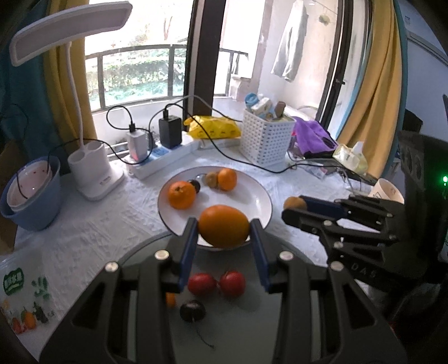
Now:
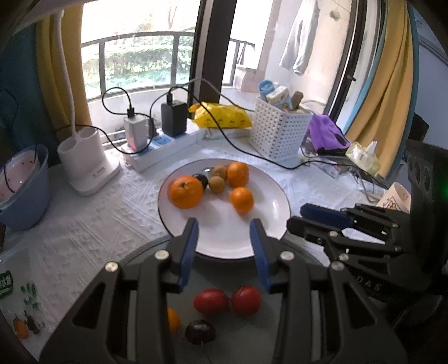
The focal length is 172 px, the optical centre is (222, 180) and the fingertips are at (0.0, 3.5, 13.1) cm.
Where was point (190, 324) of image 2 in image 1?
[183, 303]
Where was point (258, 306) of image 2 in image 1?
[243, 288]
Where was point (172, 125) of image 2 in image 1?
[169, 138]
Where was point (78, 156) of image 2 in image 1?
[86, 166]
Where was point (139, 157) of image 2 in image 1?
[141, 167]
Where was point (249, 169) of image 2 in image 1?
[237, 174]
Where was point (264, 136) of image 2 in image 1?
[252, 144]
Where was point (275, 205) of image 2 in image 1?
[259, 205]
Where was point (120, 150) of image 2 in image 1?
[124, 161]
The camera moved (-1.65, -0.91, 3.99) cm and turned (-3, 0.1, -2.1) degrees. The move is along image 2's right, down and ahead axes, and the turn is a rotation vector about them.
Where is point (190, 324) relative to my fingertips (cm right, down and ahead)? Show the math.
Match in image 1: (183, 303)
Lens distortion: too large to triangulate
Estimated depth: about 11.6 cm
Right of the camera: about -3.0 cm
Down from the camera: about 13.3 cm
From the fingertips = (right, down, depth) - fingertips = (-3.0, 13.3, 11.6) - (0.0, 3.5, 13.1) = (-3.0, 9.8, -1.5) cm
Is that point where the fingertips would close? no
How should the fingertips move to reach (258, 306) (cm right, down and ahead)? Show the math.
Match in image 1: (243, 288)
Lens distortion: too large to triangulate
Estimated depth: about 13.4 cm
Right of the camera: about 3.6 cm
Down from the camera: about 12.4 cm
From the fingertips = (right, down, depth) - fingertips = (3.6, 12.4, 13.4) - (0.0, 3.5, 13.1) = (3.6, 8.9, 0.3) cm
Is that point where the fingertips would close? no
